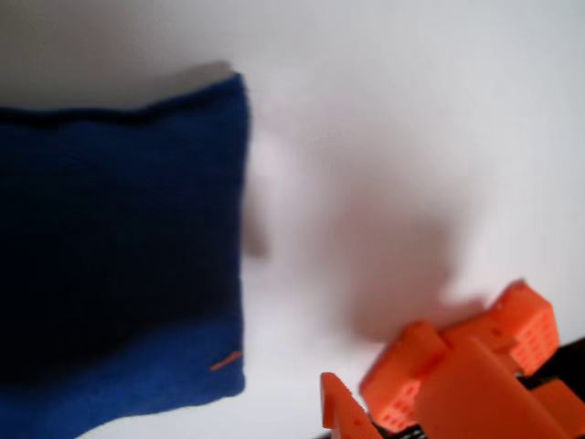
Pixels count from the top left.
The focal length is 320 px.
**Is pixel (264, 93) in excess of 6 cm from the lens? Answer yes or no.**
Yes.

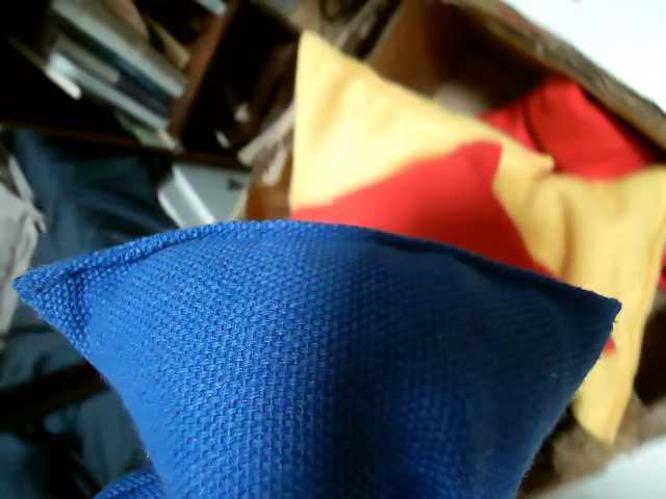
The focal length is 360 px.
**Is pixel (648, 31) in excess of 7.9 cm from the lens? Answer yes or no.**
Yes.

